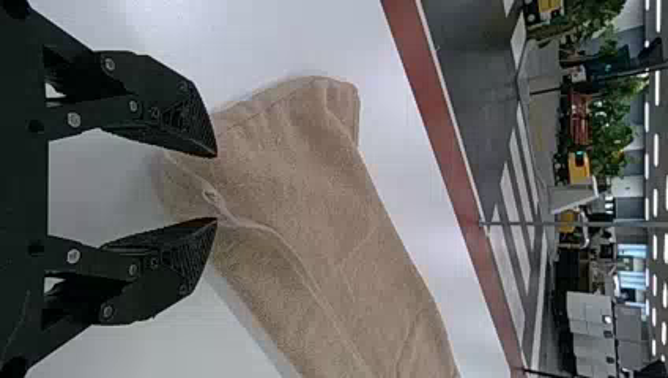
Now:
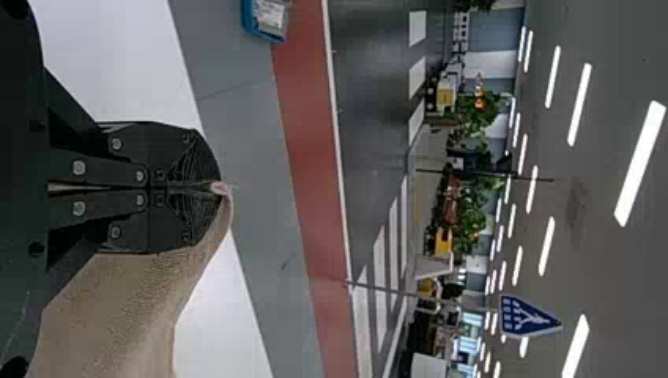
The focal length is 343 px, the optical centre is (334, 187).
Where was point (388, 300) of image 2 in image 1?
[526, 239]
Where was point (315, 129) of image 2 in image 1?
[419, 74]
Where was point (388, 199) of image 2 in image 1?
[505, 134]
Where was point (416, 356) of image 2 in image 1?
[570, 295]
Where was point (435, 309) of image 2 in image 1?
[583, 243]
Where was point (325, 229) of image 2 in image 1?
[449, 173]
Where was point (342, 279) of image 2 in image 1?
[476, 221]
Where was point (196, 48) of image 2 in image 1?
hidden
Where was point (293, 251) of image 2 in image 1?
hidden
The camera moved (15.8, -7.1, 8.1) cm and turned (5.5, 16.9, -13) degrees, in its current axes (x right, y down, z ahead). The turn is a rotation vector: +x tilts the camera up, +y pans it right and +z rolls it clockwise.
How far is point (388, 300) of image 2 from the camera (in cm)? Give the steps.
Same point in image 1: (526, 239)
Lens distortion: small
With the camera's turn undone = (526, 239) rotated by (-5.5, -16.9, 13) degrees = (394, 294)
Disparity in x = 394 − 388 = 6 px, too small to triangulate
Depth by eye ≈ 613.0 cm
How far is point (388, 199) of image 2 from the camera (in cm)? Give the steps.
Same point in image 1: (505, 134)
Lens distortion: small
With the camera's turn undone = (505, 134) rotated by (-5.5, -16.9, 13) degrees = (395, 196)
Disparity in x = 395 − 388 = 7 px, too small to triangulate
Depth by eye ≈ 547.4 cm
